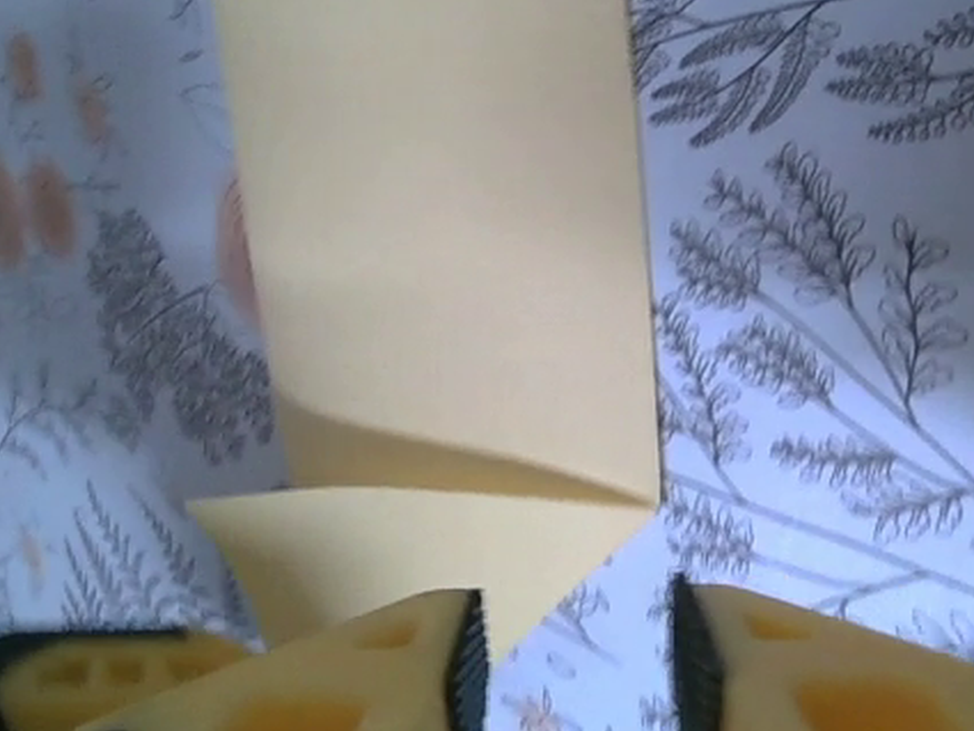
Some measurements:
What depth does the camera see the pale-yellow paper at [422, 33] at (cm)? No need to be exact. Just the number.
Answer: 15
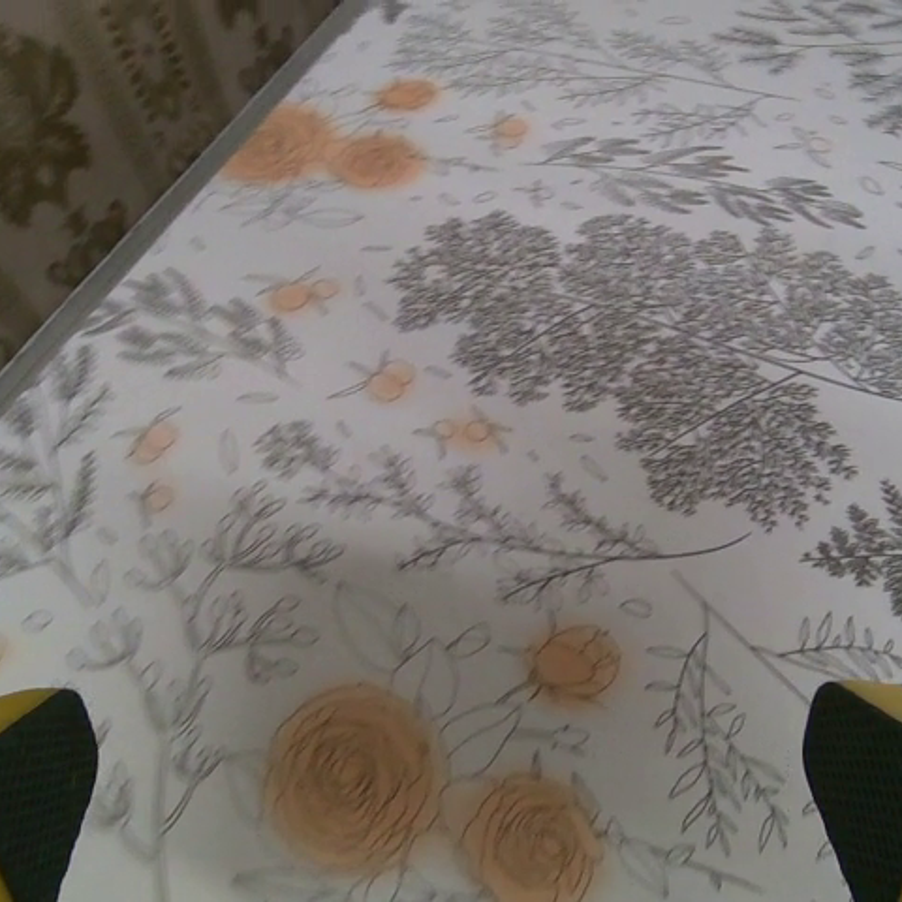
What depth does the camera see the orange rose at [286, 145] at (cm)? No need to be exact. Just the number.
Answer: 27
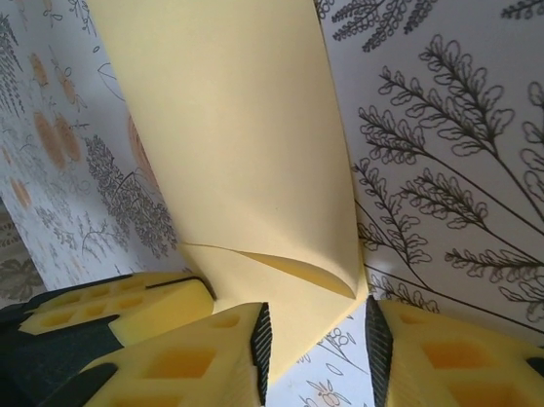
What depth does the camera see the pale-yellow paper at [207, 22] at (cm)? No need to be exact. Just the number.
Answer: 10
